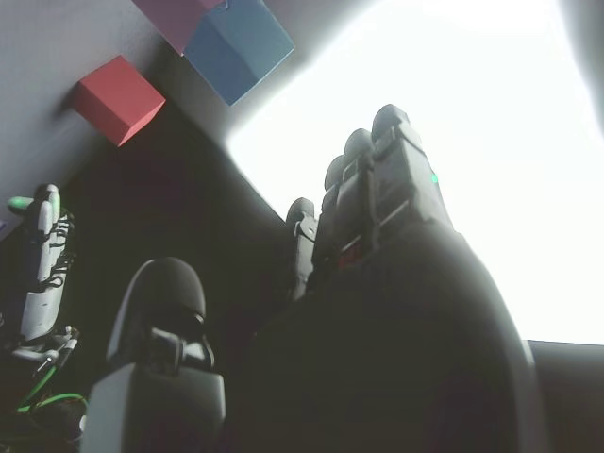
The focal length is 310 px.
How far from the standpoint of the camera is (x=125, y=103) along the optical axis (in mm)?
345

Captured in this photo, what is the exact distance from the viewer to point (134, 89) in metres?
0.354

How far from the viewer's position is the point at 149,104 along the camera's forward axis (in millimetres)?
365

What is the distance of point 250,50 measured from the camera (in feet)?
0.722

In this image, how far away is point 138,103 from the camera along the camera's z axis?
355mm

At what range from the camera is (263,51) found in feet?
0.745
